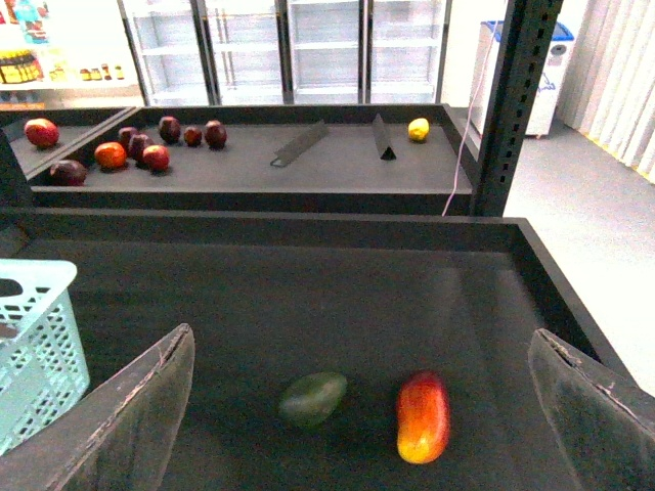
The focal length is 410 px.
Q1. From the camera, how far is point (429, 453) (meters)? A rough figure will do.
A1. Maybe 0.45 meters.

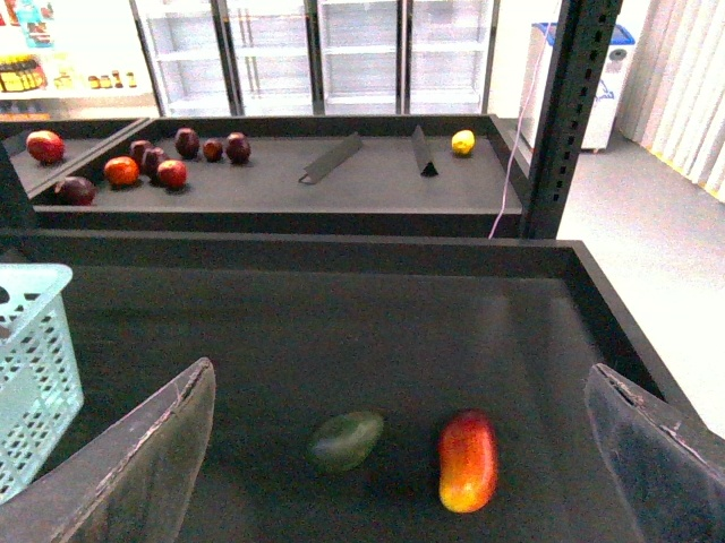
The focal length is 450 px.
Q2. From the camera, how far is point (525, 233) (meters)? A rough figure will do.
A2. Maybe 0.86 meters.

